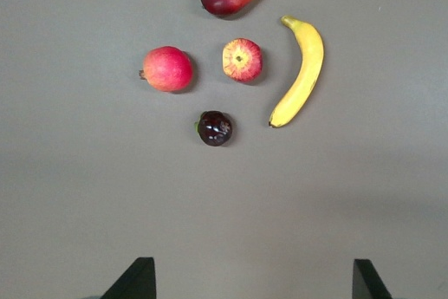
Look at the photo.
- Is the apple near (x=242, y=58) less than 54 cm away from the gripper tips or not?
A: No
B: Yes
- B
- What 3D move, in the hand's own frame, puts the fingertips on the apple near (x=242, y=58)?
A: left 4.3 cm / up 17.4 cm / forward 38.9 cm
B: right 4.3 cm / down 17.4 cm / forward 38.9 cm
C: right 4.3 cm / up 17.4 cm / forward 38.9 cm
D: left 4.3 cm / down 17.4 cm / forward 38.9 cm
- A
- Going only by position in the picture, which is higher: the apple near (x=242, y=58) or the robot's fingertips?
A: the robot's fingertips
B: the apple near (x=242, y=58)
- B
